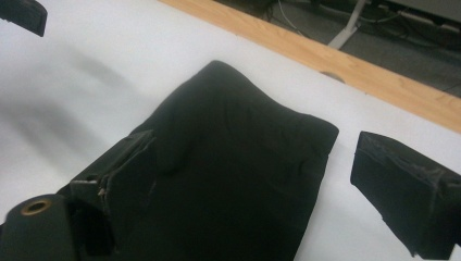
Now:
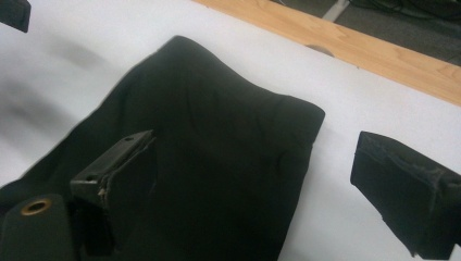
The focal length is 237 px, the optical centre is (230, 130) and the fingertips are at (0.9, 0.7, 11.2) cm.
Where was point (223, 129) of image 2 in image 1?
[254, 140]
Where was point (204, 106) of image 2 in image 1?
[239, 120]
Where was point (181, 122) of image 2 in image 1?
[219, 133]
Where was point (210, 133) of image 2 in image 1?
[243, 142]
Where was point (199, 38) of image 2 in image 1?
[233, 63]
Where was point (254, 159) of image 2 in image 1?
[280, 165]
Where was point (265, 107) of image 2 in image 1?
[290, 123]
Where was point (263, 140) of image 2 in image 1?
[287, 150]
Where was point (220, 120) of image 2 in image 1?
[252, 132]
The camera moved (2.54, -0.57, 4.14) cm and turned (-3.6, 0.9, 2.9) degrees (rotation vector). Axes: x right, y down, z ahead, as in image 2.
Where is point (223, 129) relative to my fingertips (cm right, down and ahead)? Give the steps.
Match in image 1: (254, 140)
Lens distortion: small
Corrected for the turn = (254, 140) rotated by (3.6, -0.9, -2.9) degrees = (250, 124)
Shift in x = 250 - 223 = 27 px
Pixels from centre = 250 - 230 = 20 px
Depth = (focal length * move right - pixels from centre * move ahead) / shift = (237 * 2.54 - 20 * 4.14) / 27 = (601.98 - 82.8) / 27 = 519.18 / 27 = 19.2 cm
Right of the camera = (x - centre x) * depth / focal length = (223 - 230) * 19.2 / 237 = -0.6 cm
Down from the camera = (y - centre y) * depth / focal length = (129 - 130) * 19.2 / 237 = -0.1 cm
From the fingertips = (right, down, depth) - fingertips = (-0.6, -0.1, 19.2) - (0.9, 0.7, 11.2) = (-1.5, -0.8, 8.0) cm
Between the fingers? no
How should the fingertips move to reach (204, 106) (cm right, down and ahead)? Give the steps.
Match in image 1: (239, 120)
Lens distortion: small
Corrected for the turn = (239, 120) rotated by (3.6, -0.9, -2.9) degrees = (234, 105)
Shift in x = 234 - 204 = 30 px
Pixels from centre = 234 - 230 = 4 px
Depth = (focal length * move right - pixels from centre * move ahead) / shift = (237 * 2.54 - 4 * 4.14) / 30 = (601.98 - 16.56) / 30 = 585.42 / 30 = 19.5 cm
Right of the camera = (x - centre x) * depth / focal length = (204 - 230) * 19.5 / 237 = -2.1 cm
Down from the camera = (y - centre y) * depth / focal length = (106 - 130) * 19.5 / 237 = -2.0 cm
From the fingertips = (right, down, depth) - fingertips = (-2.1, -2.0, 19.5) - (0.9, 0.7, 11.2) = (-3.0, -2.7, 8.3) cm
Between the fingers? no
